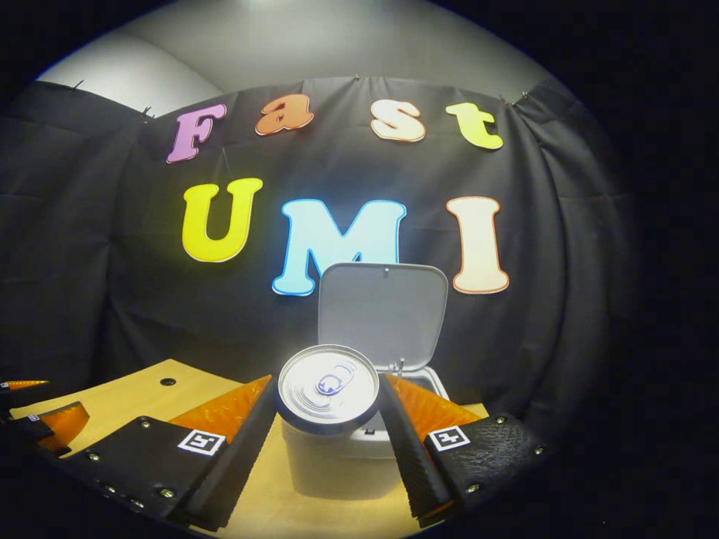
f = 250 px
what depth is point (x=165, y=267) at
Options: 14.1 inches | 23.7 inches
23.7 inches
Looking at this photo, is point (x=302, y=144) or point (x=308, y=357) farther from where the picture was taken?
Options: point (x=308, y=357) | point (x=302, y=144)
point (x=302, y=144)
between point (x=403, y=223) and point (x=410, y=416) which is further from camera
Options: point (x=410, y=416) | point (x=403, y=223)
point (x=403, y=223)
What distance separates point (x=405, y=133) from the camera?
Options: 25.0 inches | 12.2 inches
25.0 inches
Range to point (x=335, y=415)?
Options: 9.1 inches | 1.9 inches | 4.2 inches
4.2 inches
